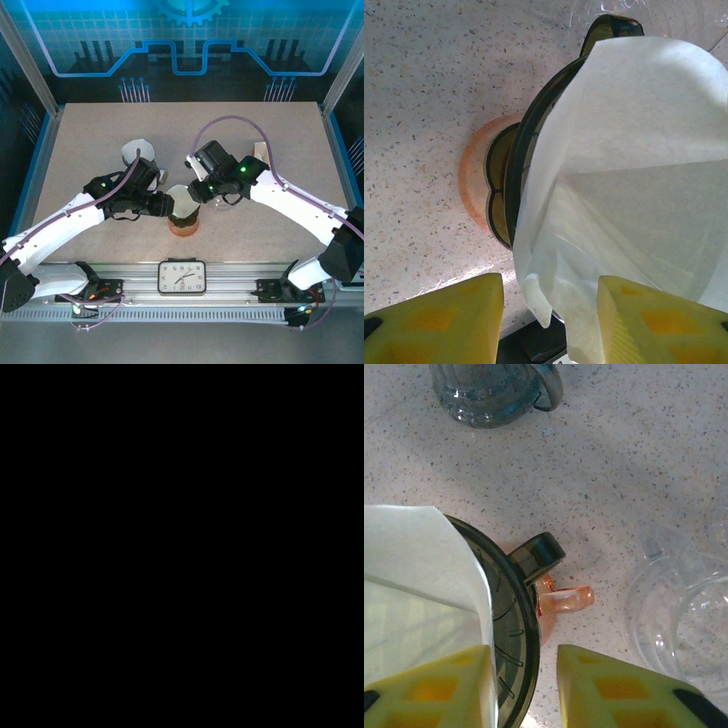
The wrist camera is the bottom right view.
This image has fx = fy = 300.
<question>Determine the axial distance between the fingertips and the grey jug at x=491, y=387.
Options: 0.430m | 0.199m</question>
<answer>0.199m</answer>
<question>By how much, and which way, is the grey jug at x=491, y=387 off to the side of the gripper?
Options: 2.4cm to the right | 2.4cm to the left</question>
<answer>2.4cm to the left</answer>
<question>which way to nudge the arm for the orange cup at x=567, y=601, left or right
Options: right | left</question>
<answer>right</answer>
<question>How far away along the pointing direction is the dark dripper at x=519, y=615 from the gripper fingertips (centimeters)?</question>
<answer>2.0cm</answer>
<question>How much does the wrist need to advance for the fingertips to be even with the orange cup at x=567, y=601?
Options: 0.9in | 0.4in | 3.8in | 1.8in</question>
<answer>3.8in</answer>
